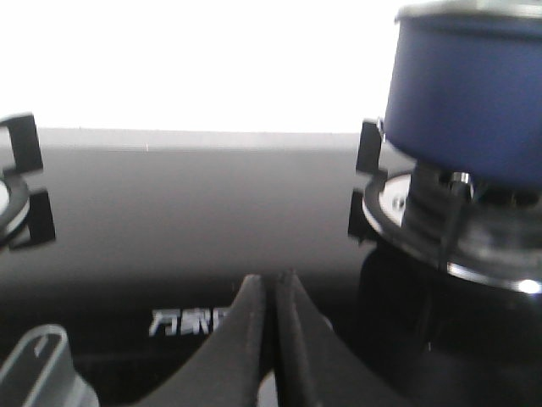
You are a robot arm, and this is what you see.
Query: Camera-to-point (85, 30) range in inches?
Result: approximately 18.9 inches
Query: If you measured straight from point (365, 111) to point (85, 30) with a ruler, what would you get in inches?
Result: approximately 14.2 inches
Query: What's the distance from my viewpoint to point (471, 142) in inches?
Result: approximately 9.3 inches
Query: Is point (87, 65) more in the foreground than point (365, 111)?
Result: yes
